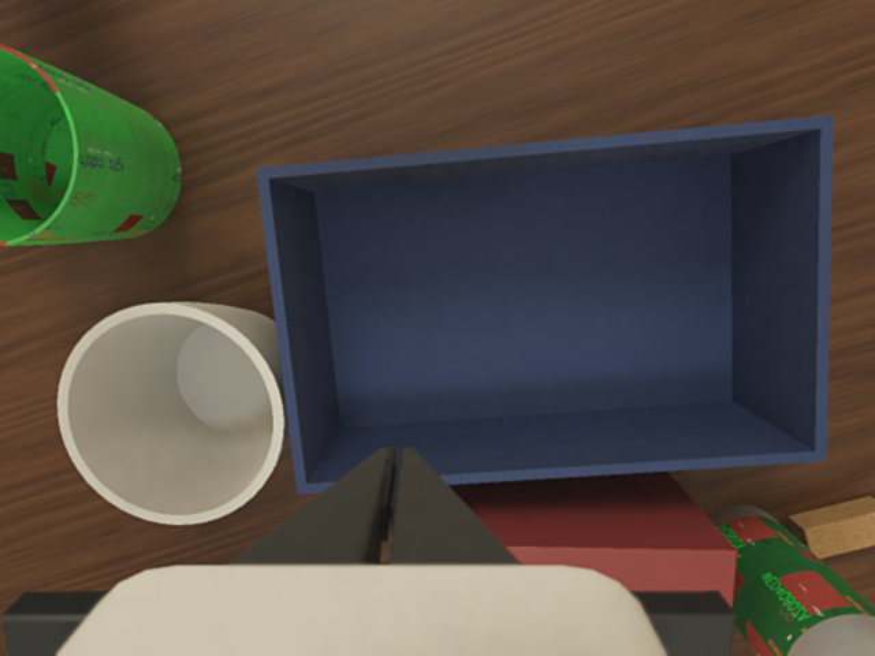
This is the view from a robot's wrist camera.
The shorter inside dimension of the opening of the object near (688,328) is 147 millimeters.
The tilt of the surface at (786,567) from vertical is 0°.
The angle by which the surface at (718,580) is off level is 0°.
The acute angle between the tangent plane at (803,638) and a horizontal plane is 89°.
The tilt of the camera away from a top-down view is 9°.
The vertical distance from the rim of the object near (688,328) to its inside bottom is 85 millimeters.
